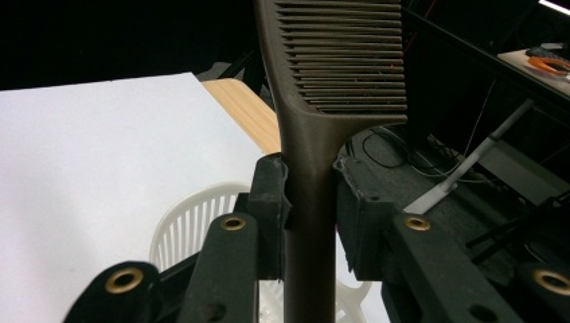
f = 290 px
dist the surface at [129, 186] to the surface at [168, 307], in inches? Return JSON. Answer: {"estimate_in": 10}
Estimate how far from the lens the surface at [520, 189] is. Measure in inches. Return JSON. Answer: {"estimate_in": 48}
Report the depth value at the surface at [225, 101]. Measure in inches. Return JSON. Answer: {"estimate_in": 18}
What's the distance to the surface at [242, 105] from the camera position, in inches? Return JSON. Answer: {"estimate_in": 18}
The surface at [27, 292] is further than the surface at [168, 307] by how much, in inches? Return JSON. Answer: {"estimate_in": 6}
